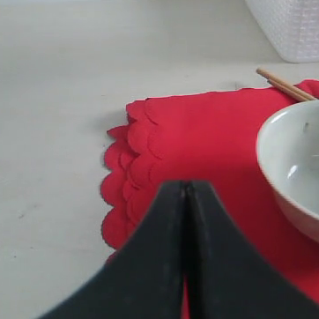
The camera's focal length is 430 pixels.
Prompt: What is the depth value of the red cloth at (195, 134)? Use a full sentence.
Response: The estimated depth of the red cloth at (195, 134) from the camera is 0.392m.

Prompt: Which way, and how far, should the hand shift sideways to be centered on the red cloth at (195, 134)? Use a full sentence.
Response: The left-right offset of the red cloth at (195, 134) with respect to the end effector is 0.008m right.

